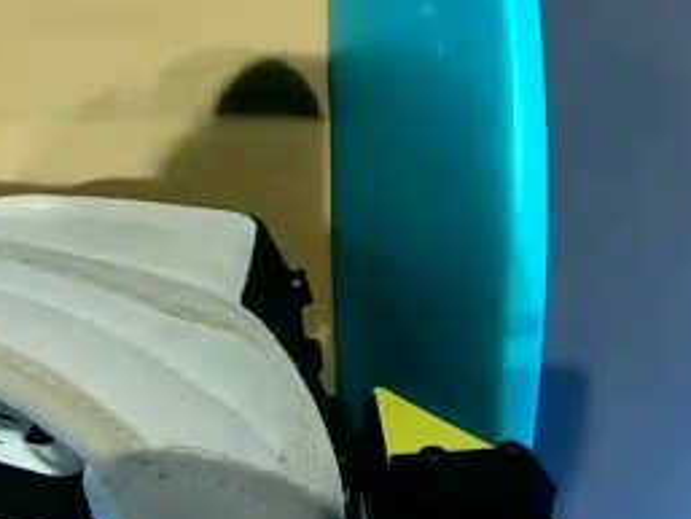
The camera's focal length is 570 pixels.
Compare the depth of the spot at (471, 278) and the spot at (638, 402). Which is farther? Use a full sentence.
=> Out of the spot at (471, 278) and the spot at (638, 402), the one further from the camera is the spot at (638, 402).
Say the depth of the spot at (579, 57). In centimeters, please. Use a full sentence.
=> The spot at (579, 57) sits 25 centimetres from the camera.
In terms of depth, which comes first from the camera: the spot at (498, 219) or the spot at (270, 76)? Use a full sentence.
=> Comparing how far the spot at (498, 219) and the spot at (270, 76) are from the camera, the nearer is the spot at (498, 219).
Estimate how far from the lens the spot at (307, 1) is. In centimeters, please. Use a full sentence.
=> The depth of the spot at (307, 1) is 21 centimetres.
How far off is the spot at (154, 130) from whoever took this picture in centimeters? Use a full sentence.
=> The z-distance from the camera to the spot at (154, 130) is 21 centimetres.
